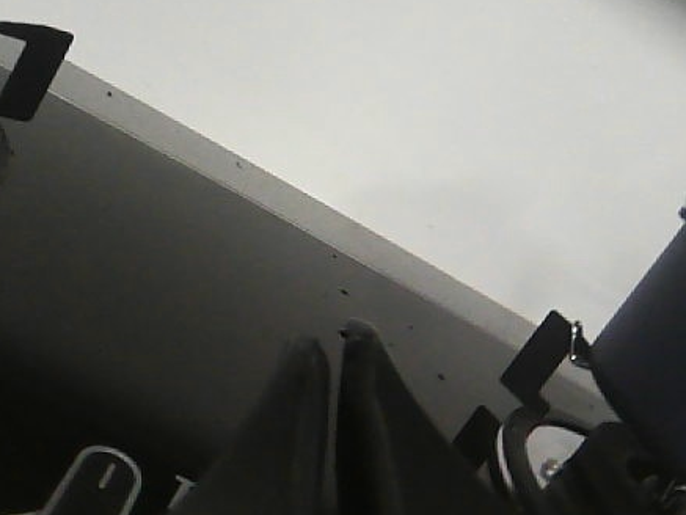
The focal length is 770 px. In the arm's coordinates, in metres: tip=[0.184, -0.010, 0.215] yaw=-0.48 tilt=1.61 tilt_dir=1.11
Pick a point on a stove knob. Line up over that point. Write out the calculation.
Stove knob: at (80, 501)
Where the gripper would land: below the image
Error right in the image ~ -0.023 m
Error up in the image ~ -0.001 m
Image right, in the arm's axes = (cos(yaw), sin(yaw)) = (cos(-0.48), sin(-0.48)) = (0.887, -0.462)
Image up, in the arm's axes = (-sin(yaw), cos(yaw)) = (0.462, 0.887)
Move = error right * image right + error up * image up = -0.023 * (0.887, -0.462) + (-0.001) * (0.462, 0.887) = (-0.021, 0.010) m
Goal = tip + move = (0.184, -0.010) + (-0.021, 0.010) = (0.163, 0.000) m
Distance to move = sqrt((-0.021)**2 + 0.010**2) = 0.023 m
Lined up before the move (within 0.02 m)? 0.023 >= 0.02, so no
